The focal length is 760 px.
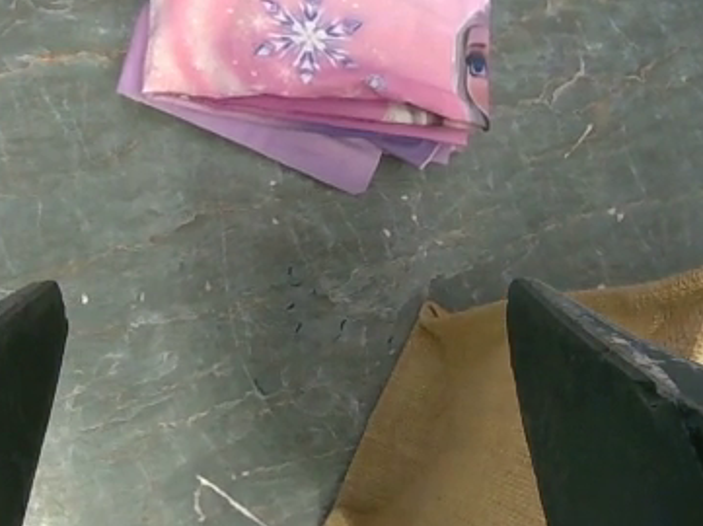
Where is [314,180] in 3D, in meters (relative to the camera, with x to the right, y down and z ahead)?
(-0.024, -0.053, 0.484)

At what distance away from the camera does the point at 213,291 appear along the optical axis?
46.0 cm

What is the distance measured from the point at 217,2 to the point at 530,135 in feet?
0.758

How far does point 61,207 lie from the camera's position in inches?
17.41

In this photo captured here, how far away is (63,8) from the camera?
45.5cm

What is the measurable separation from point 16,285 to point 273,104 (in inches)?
7.30

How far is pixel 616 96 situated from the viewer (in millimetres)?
549

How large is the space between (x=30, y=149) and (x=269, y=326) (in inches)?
7.10

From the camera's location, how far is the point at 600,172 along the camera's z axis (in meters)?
0.537

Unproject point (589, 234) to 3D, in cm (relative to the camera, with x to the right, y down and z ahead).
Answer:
(16.1, -2.0, 52.9)

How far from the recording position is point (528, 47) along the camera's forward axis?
0.535 metres

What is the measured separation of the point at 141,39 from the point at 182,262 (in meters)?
0.137

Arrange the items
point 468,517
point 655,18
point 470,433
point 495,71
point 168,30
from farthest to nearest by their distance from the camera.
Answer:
point 655,18 → point 495,71 → point 168,30 → point 470,433 → point 468,517

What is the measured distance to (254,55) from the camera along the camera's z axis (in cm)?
44.2

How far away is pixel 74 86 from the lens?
0.452 metres

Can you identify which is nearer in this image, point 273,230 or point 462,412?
point 462,412

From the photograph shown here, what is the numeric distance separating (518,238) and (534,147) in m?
0.066

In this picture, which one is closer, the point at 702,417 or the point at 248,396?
the point at 702,417

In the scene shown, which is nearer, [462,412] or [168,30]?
[462,412]

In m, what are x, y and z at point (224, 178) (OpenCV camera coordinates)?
(-0.079, -0.053, 0.469)

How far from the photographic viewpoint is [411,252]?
1.625 feet

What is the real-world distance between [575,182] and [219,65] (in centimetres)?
25.6

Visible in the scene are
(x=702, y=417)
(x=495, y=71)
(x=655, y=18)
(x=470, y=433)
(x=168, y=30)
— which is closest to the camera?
(x=702, y=417)
